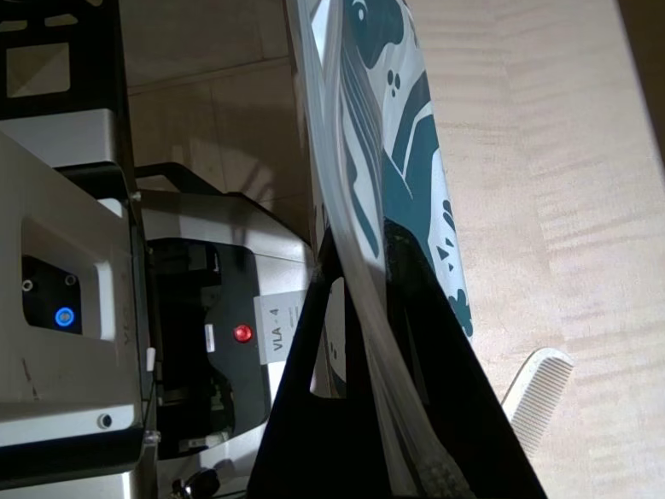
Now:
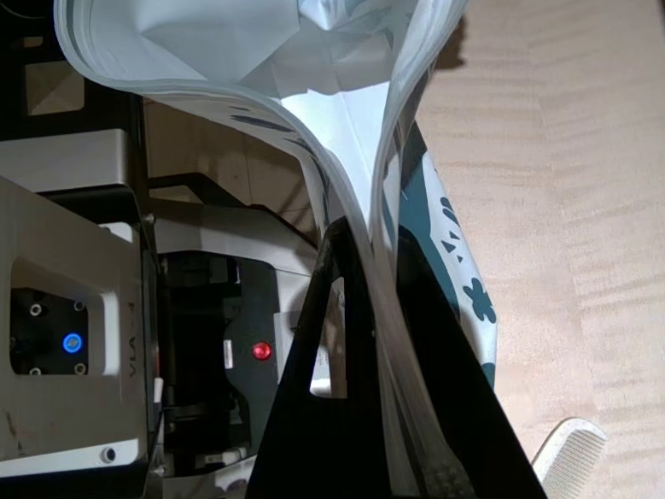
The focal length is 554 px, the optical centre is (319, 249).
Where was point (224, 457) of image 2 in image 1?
[207, 440]
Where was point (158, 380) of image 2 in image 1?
[150, 350]
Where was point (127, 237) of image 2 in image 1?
[118, 212]
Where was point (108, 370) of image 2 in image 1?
[105, 336]
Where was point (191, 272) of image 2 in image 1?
[171, 259]
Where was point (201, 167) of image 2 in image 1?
[176, 157]
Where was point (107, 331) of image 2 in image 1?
[101, 299]
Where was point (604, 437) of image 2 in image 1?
[572, 363]
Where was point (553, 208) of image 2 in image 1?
[521, 163]
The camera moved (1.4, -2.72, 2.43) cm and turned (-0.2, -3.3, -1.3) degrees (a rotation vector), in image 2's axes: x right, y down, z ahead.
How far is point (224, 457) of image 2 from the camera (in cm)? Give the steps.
Same point in image 1: (207, 440)
Lens distortion: small
With the camera's turn undone = (207, 440) rotated by (0.2, 3.3, 1.3) degrees = (236, 434)
Shift in y = 434 - 457 = -23 px
Pixels from centre = 434 - 249 = 185 px
Depth = (focal length * move down - pixels from centre * move ahead) / shift = (554 * (-2.72) - 185 * 2.43) / (-23) = (-1506.88 - 449.55) / (-23) = -1956.43 / (-23) = 85.1 cm
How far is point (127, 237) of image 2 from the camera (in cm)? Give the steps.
Same point in image 1: (118, 212)
Lens distortion: small
With the camera's turn undone = (118, 212) rotated by (0.2, 3.3, 1.3) degrees = (154, 207)
Shift in y = 207 - 237 = -30 px
Pixels from centre = 207 - 249 = -42 px
Depth = (focal length * move down - pixels from centre * move ahead) / shift = (554 * (-2.72) - (-42) * 2.43) / (-30) = (-1506.88 - (-102.06)) / (-30) = -1404.82 / (-30) = 46.8 cm
